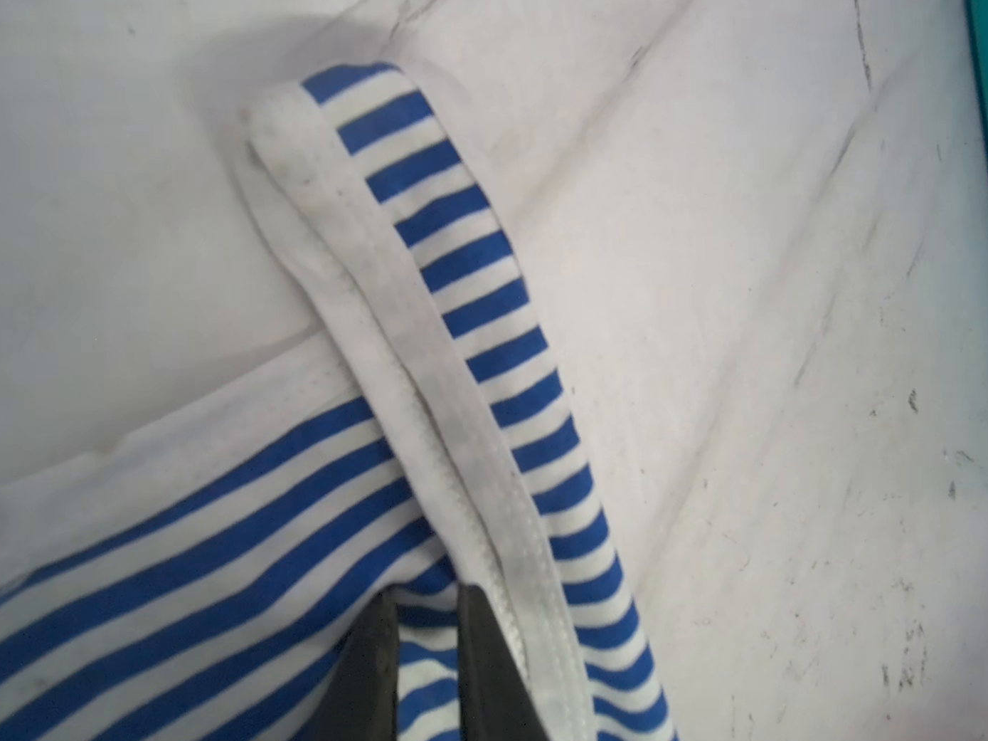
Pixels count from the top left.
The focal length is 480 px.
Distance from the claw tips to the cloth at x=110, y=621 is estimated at 0.054m.
